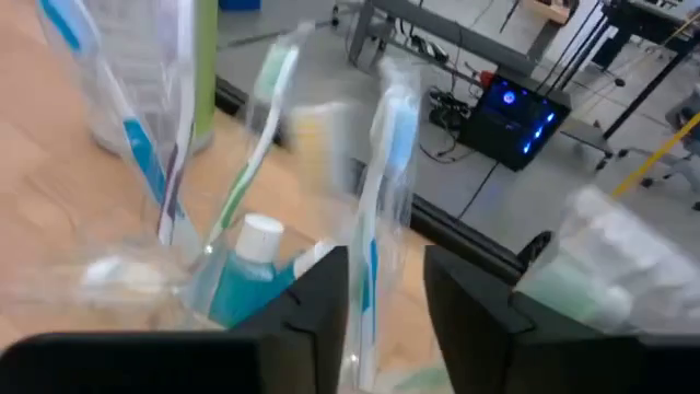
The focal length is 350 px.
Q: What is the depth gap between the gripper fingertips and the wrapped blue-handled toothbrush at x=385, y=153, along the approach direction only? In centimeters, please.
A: 6.0 cm
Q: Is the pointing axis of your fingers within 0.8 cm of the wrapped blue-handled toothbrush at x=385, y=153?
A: no
